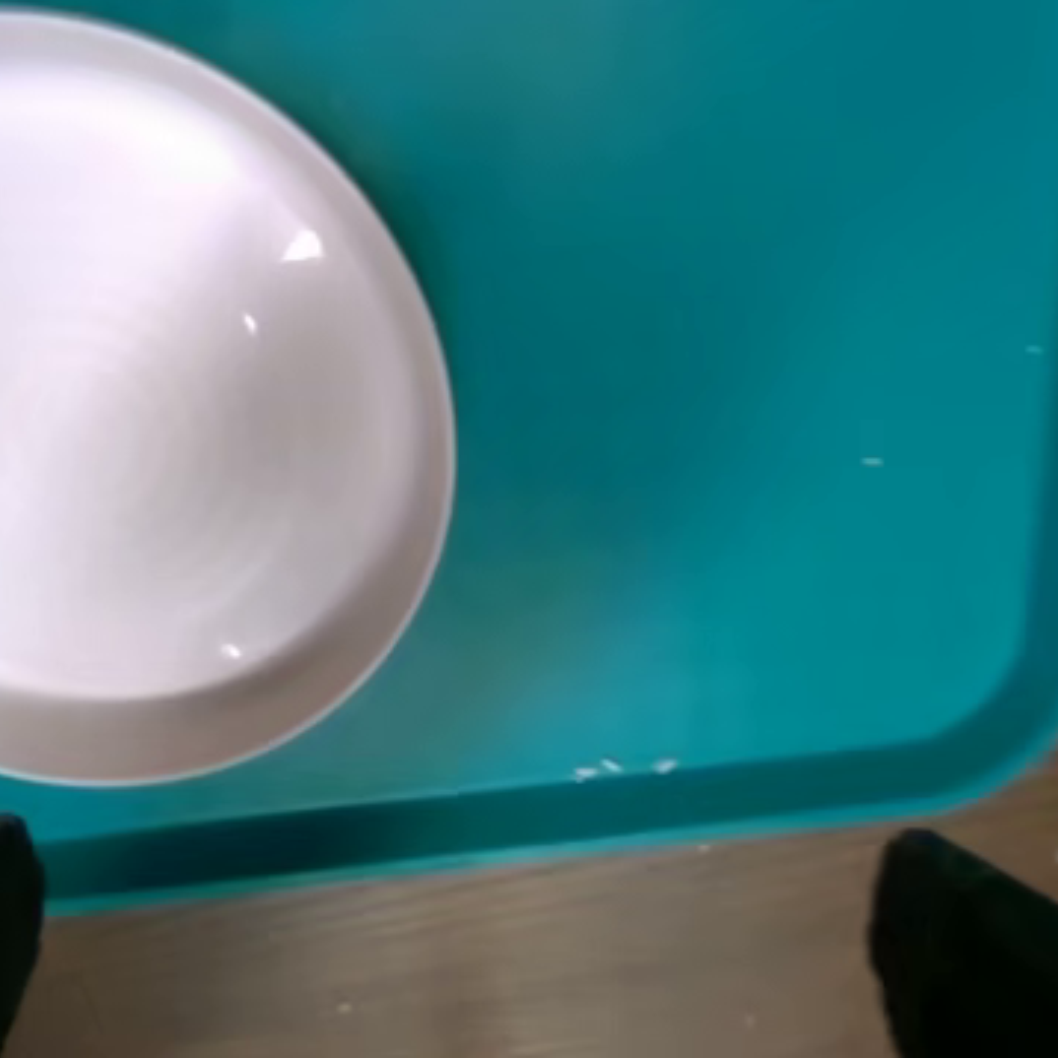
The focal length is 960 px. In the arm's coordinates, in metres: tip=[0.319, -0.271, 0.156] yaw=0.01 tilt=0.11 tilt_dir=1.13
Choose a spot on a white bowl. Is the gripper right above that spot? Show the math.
White bowl: pixel (39, 364)
Where the gripper would land: (427, 448)
Error right in the image ≈ -0.096 m
Error up in the image ≈ 0.020 m
Image right, in the arm's axes = (cos(yaw), sin(yaw)) = (cos(0.01), sin(0.01)) = (1.000, 0.010)
Image up, in the arm's axes = (-sin(yaw), cos(yaw)) = (-0.010, 1.000)
Move = error right · image right + error up · image up = -0.096 · (1.000, 0.010) + 0.020 · (-0.010, 1.000) = (-0.096, 0.019) m
New position = tip + move = (0.319, -0.271) + (-0.096, 0.019) = (0.223, -0.252) m
Length of the move = √((-0.096)² + 0.019²) = 0.098 m
Lined up (within 0.02 m)? 0.098 ≥ 0.02, so no
